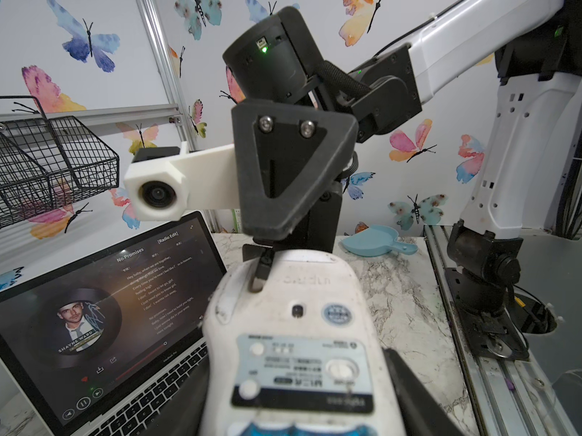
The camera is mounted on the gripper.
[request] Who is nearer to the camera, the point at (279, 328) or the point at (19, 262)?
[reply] The point at (279, 328), by the look of it.
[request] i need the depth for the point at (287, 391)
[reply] Roughly 65mm from the viewpoint.
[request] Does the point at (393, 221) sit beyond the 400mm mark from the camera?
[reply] yes
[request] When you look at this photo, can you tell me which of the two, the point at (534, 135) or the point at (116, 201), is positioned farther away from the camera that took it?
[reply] The point at (116, 201) is deeper.
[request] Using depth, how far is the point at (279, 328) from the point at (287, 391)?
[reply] Approximately 18mm.
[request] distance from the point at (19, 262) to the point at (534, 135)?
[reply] About 815mm, straight-line.
